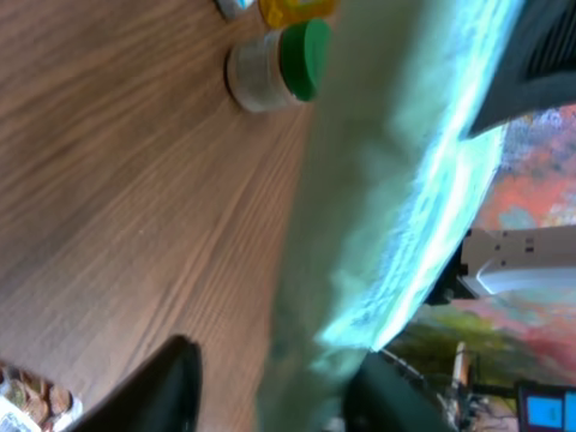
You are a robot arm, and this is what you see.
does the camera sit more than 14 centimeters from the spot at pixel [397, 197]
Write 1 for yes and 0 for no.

0

